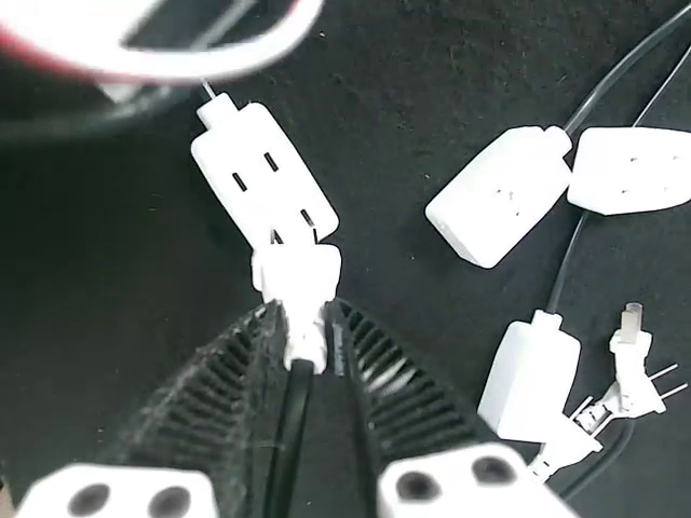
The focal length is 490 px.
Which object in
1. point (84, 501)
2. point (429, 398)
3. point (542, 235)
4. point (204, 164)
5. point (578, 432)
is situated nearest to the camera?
point (84, 501)

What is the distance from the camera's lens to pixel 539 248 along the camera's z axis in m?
0.209

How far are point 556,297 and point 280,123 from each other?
0.139 metres

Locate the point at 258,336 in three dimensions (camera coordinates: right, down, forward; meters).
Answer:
(-0.019, 0.020, 0.115)

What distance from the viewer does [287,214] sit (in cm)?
16.2

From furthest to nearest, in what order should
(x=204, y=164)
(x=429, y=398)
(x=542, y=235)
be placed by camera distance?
(x=542, y=235) > (x=204, y=164) > (x=429, y=398)

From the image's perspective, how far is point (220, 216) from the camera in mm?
176

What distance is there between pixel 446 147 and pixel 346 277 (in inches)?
2.49

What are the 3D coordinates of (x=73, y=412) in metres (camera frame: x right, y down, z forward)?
(-0.100, 0.060, 0.185)

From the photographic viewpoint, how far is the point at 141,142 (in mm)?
163

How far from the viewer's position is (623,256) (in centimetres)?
21.9

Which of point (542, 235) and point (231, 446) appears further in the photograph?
point (542, 235)

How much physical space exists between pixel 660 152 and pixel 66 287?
21.9cm

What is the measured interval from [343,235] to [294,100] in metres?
0.052

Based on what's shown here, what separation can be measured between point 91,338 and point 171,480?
0.409 feet

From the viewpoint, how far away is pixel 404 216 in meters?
0.191

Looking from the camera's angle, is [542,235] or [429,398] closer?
[429,398]

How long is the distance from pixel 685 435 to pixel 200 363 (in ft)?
0.916

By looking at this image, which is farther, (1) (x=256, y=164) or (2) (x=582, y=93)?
(2) (x=582, y=93)

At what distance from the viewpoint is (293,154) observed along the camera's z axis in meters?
0.160

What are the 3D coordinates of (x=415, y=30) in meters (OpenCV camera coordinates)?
(0.026, -0.077, 0.171)

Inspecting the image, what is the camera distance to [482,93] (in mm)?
183

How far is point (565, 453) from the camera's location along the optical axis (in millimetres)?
234
